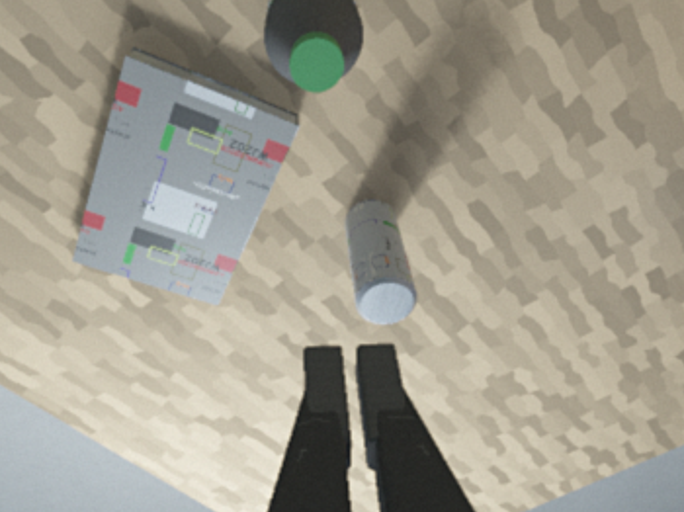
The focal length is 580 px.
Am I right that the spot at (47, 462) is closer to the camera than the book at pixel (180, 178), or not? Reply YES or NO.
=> NO
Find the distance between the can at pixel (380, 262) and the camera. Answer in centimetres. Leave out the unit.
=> 50
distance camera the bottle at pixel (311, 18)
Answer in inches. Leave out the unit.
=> 13
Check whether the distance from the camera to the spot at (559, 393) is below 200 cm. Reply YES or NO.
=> YES
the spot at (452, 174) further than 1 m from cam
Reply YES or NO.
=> NO
